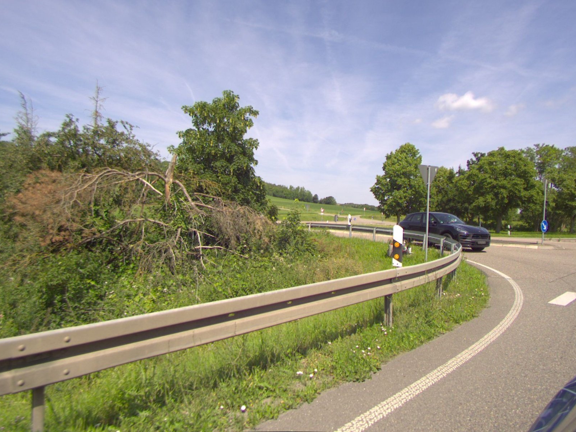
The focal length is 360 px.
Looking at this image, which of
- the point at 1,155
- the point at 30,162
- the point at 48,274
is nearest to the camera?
the point at 48,274

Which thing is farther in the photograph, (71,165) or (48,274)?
(71,165)

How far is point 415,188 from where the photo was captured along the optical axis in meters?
55.6

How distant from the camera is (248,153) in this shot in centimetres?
1727

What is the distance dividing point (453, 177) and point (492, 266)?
5216 centimetres

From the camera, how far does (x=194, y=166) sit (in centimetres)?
1596

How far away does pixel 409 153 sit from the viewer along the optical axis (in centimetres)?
5759

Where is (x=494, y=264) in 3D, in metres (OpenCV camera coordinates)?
(6.29, 1.41, 10.96)

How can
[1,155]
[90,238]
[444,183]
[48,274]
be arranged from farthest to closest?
[444,183] > [1,155] > [90,238] > [48,274]

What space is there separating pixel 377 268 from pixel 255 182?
309 inches

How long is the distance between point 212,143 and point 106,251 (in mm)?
6308

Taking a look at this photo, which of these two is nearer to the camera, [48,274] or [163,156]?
[48,274]

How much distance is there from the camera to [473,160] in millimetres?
55439

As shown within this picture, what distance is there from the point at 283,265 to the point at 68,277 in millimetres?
5325

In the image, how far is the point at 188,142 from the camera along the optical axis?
1678 cm

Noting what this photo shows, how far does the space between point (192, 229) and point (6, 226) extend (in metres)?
6.35

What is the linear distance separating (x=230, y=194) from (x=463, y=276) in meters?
10.2

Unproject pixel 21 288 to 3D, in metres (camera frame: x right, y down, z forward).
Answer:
(-6.18, 1.62, 8.26)

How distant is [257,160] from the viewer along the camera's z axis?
712 inches

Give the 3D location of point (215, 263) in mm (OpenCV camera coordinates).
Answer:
(-2644, 1662, 13020)

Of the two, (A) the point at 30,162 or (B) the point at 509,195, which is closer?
(A) the point at 30,162

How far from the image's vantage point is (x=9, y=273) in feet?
27.1

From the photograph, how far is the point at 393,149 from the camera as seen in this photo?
56855 millimetres
